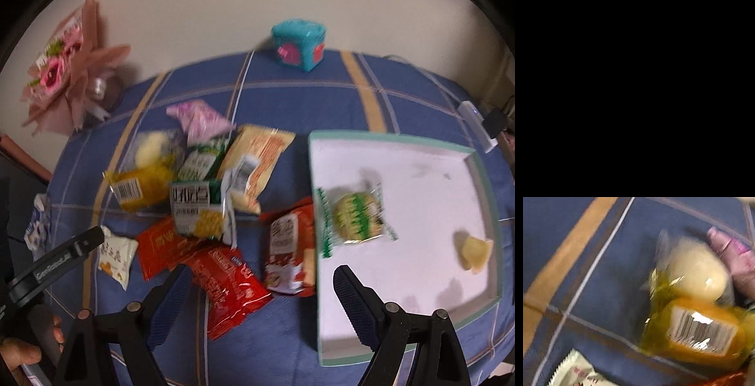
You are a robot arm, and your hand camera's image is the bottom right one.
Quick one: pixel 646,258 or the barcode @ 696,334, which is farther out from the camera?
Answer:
pixel 646,258
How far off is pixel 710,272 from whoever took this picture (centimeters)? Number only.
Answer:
18.4
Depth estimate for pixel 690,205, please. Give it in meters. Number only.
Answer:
0.316
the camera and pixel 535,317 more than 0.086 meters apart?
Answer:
yes
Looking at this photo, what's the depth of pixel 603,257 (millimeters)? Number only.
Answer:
223
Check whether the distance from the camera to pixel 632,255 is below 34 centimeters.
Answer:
yes
